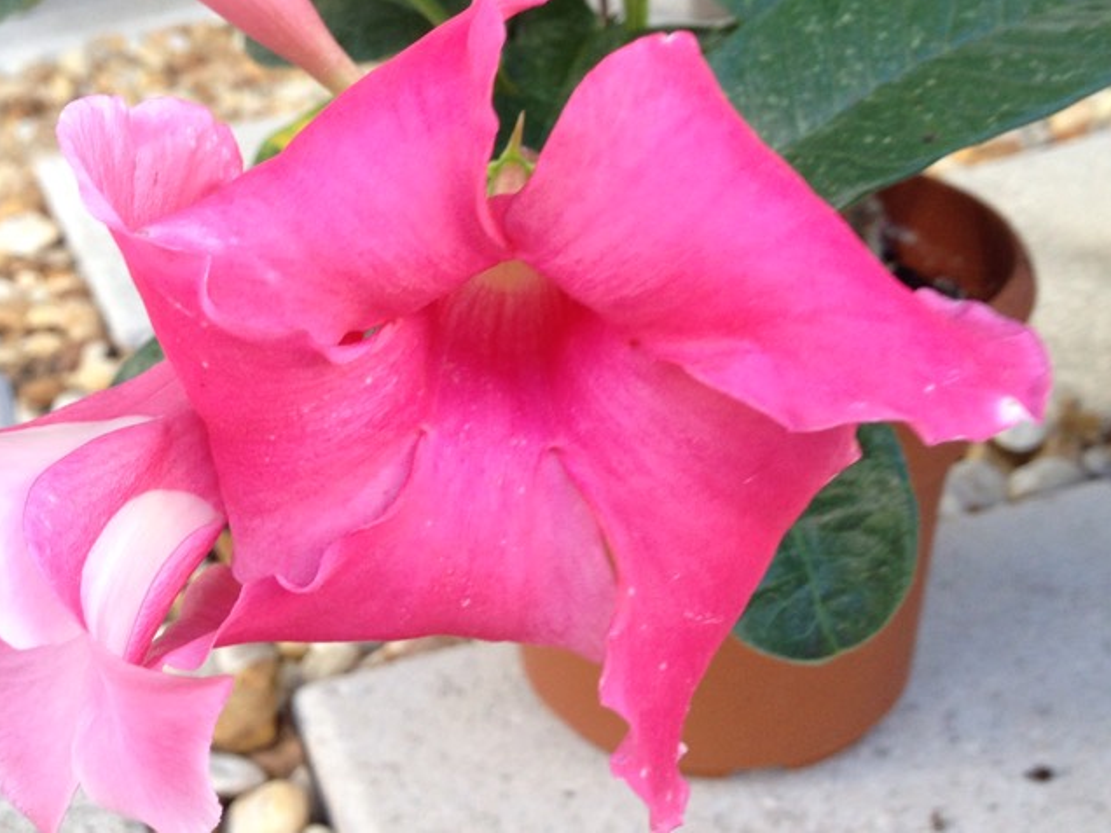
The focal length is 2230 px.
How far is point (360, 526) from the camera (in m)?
0.331
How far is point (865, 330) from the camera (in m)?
0.310
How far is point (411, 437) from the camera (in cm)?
33.8
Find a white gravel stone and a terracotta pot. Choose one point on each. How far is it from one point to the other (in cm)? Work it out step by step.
White gravel stone: pixel (1045, 475), depth ≈ 73.8 cm
Terracotta pot: pixel (879, 666), depth ≈ 57.3 cm
Gap across the image ≈ 8.8 cm
Depth gap = 73.8 - 57.3 = 16.5 cm
Distance = sqrt(gap across the image^2 + depth gap^2) = sqrt(8.8^2 + 16.5^2) = 18.7 cm
